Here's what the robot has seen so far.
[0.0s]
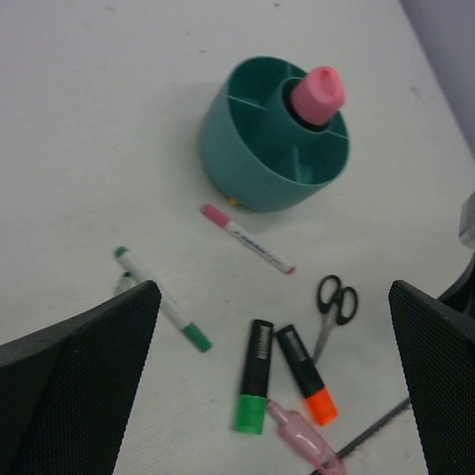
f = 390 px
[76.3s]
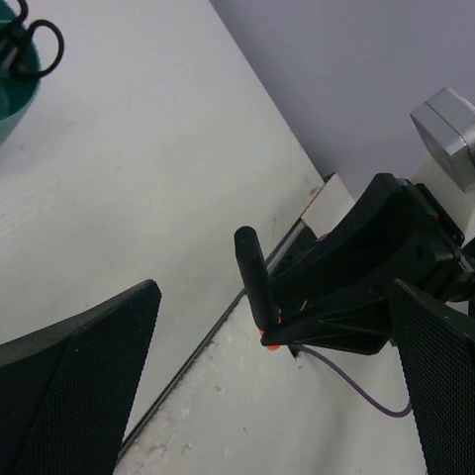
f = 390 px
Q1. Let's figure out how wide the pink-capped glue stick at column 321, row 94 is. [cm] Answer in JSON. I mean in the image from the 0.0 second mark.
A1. {"answer_cm": 4.8}

